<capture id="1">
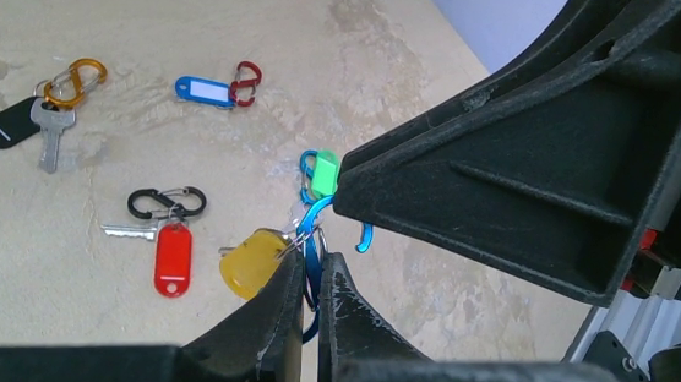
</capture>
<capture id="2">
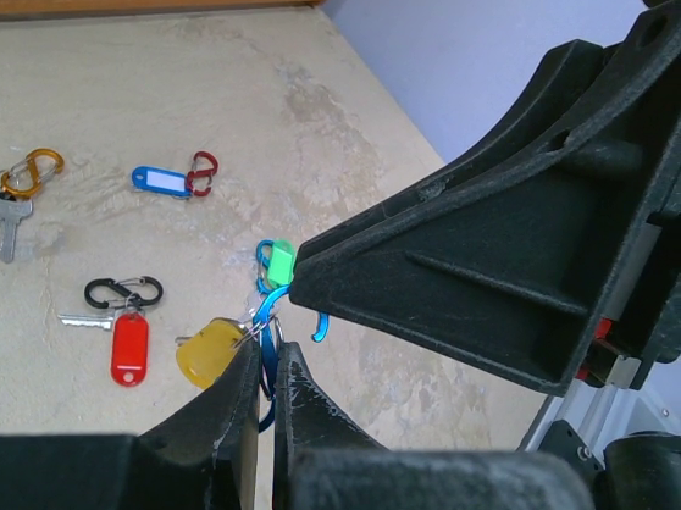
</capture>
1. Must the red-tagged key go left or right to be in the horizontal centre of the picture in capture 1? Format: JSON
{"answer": "right"}
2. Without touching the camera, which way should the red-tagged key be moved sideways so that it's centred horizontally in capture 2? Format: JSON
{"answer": "right"}
